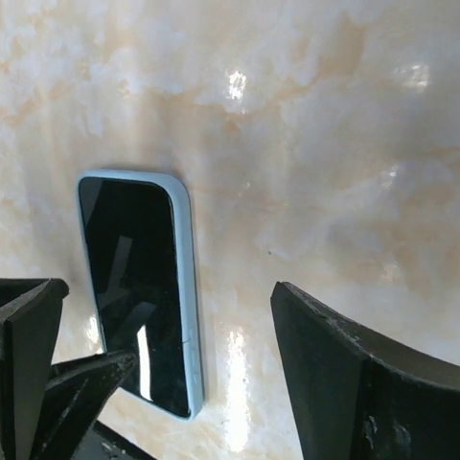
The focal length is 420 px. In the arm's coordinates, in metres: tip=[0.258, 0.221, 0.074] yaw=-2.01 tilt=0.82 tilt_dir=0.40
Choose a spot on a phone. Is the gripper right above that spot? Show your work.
Phone: pixel (133, 203)
Spot straight below the gripper: (249, 241)
Offset right in the image ≈ -0.061 m
Offset up in the image ≈ 0.010 m
Image right, in the arm's axes = (cos(yaw), sin(yaw)) = (cos(-2.01), sin(-2.01)) = (-0.425, -0.905)
Image up, in the arm's axes = (-sin(yaw), cos(yaw)) = (0.905, -0.425)
Move = offset right * image right + offset up * image up = -0.061 * (-0.425, -0.905) + 0.010 * (0.905, -0.425) = (0.035, 0.051) m
Goal = tip + move = (0.258, 0.221) + (0.035, 0.051) = (0.293, 0.272) m
Distance to move = sqrt(0.035^2 + 0.051^2) = 0.062 m
Lined up (within 0.02 m)? 0.062 >= 0.02, so no
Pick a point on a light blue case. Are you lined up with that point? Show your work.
Light blue case: pixel (164, 181)
Spot straight below the gripper: (249, 241)
Offset right in the image ≈ -0.043 m
Offset up in the image ≈ 0.024 m
Image right, in the arm's axes = (cos(yaw), sin(yaw)) = (cos(-2.01), sin(-2.01)) = (-0.425, -0.905)
Image up, in the arm's axes = (-sin(yaw), cos(yaw)) = (0.905, -0.425)
Move = offset right * image right + offset up * image up = -0.043 * (-0.425, -0.905) + 0.024 * (0.905, -0.425) = (0.040, 0.029) m
Goal = tip + move = (0.258, 0.221) + (0.040, 0.029) = (0.298, 0.250) m
Distance to move = sqrt(0.040^2 + 0.029^2) = 0.049 m
Lined up (within 0.02 m)? 0.049 >= 0.02, so no
